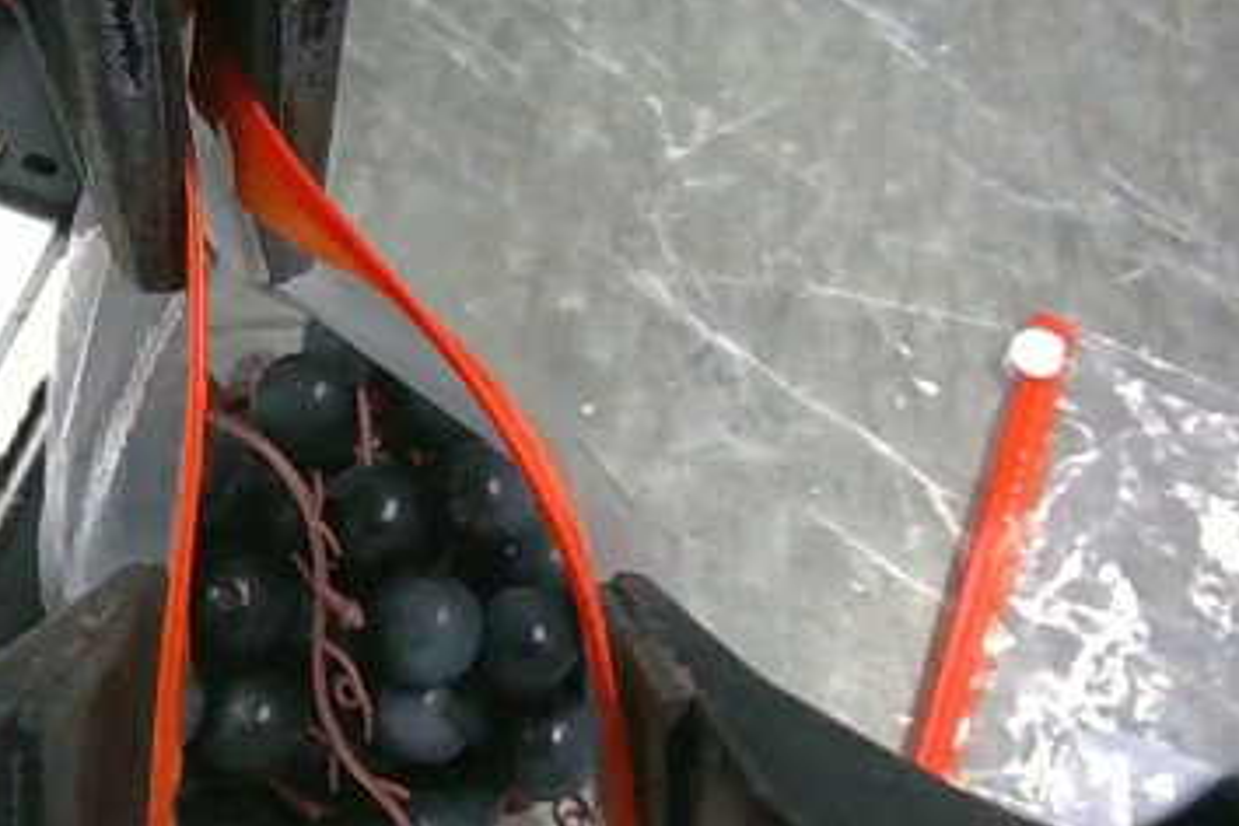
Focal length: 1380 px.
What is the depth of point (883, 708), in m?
0.369
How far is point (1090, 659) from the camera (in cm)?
37.7
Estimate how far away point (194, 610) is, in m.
0.213
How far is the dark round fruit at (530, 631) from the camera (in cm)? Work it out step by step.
Real span ≈ 1.8 cm
Edge pixels: (530, 589), (530, 694)
Apparent span = 694 - 589 = 105 px
Distance from the camera = focal length * real span / apparent span = 1380 * 1.8 / 105 = 23.7 cm
